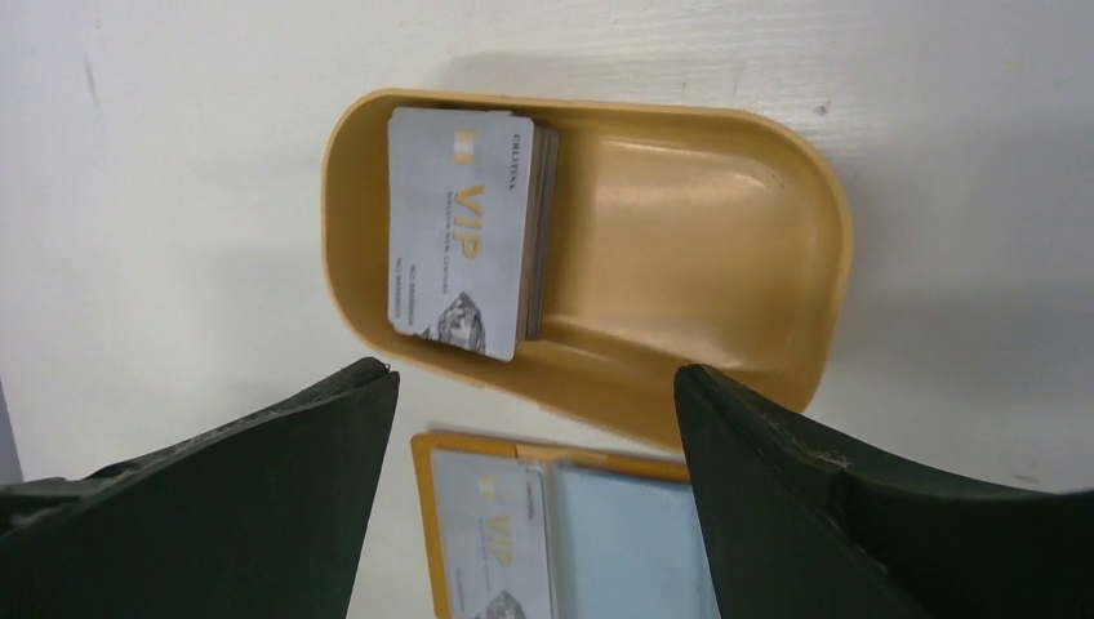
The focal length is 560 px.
est. length of the silvery VIP card at 457,151: 9 centimetres
